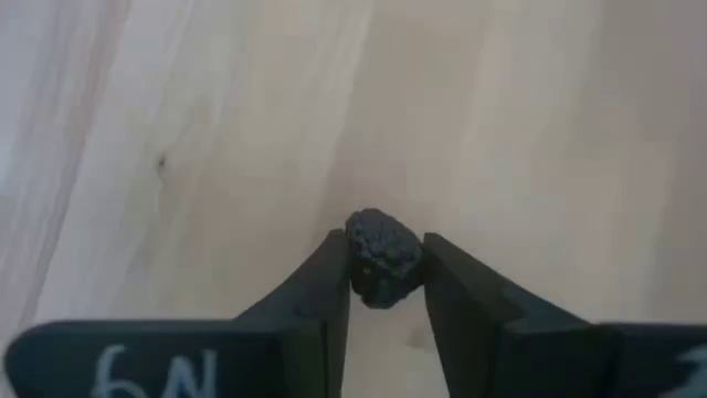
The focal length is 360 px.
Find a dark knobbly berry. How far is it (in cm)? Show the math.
Position in the image: (384, 257)
Opposite edges: (380, 211), (392, 306)
Size in pixels = sqrt((392 - 380)^2 + (306 - 211)^2) = 96 px
Physical size: about 2.7 cm
Depth = focal length * physical size / size in pixels = 360 * 2.7 / 96 = 10.1 cm
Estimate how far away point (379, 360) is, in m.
0.143
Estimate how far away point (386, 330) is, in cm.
14.4
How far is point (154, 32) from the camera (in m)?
0.141
